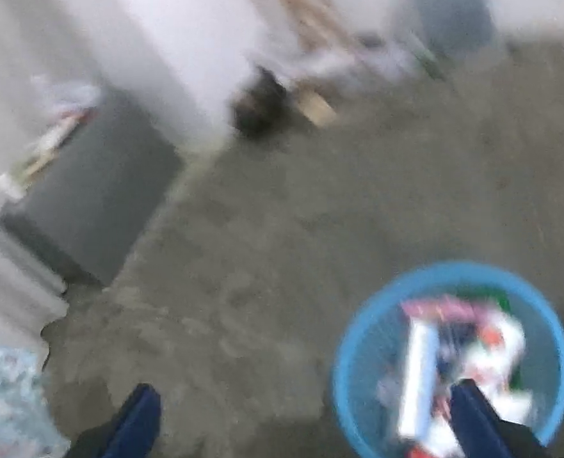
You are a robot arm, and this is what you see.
- Looking at this photo, what's the depth of point (245,196) in feet?
- 3.7 feet.
- Estimate depth: point (463,189). [feet]
- 2.5 feet.
- distance from camera to point (274,75) in feet?
- 4.6 feet.
